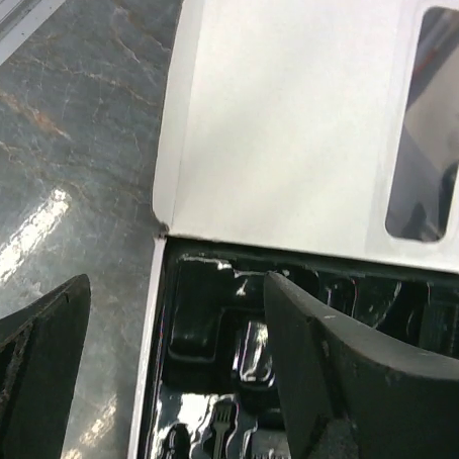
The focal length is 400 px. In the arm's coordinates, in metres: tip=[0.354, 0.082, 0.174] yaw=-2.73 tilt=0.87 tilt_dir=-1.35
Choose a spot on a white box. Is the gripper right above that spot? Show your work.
White box: at (286, 122)
Spot straight below the gripper: (133, 252)
Gap right in the image ~ 0.090 m
Gap up in the image ~ 0.085 m
Image right, in the arm's axes = (cos(yaw), sin(yaw)) = (cos(-2.73), sin(-2.73)) = (-0.916, -0.400)
Image up, in the arm's axes = (-sin(yaw), cos(yaw)) = (0.400, -0.916)
Move = gap right * image right + gap up * image up = 0.090 * (-0.916, -0.400) + 0.085 * (0.400, -0.916) = (-0.048, -0.114) m
Goal = tip + move = (0.354, 0.082) + (-0.048, -0.114) = (0.306, -0.032) m
Distance to move = sqrt((-0.048)**2 + (-0.114)**2) = 0.124 m
Lined up (within 0.02 m)? 0.124 >= 0.02, so no
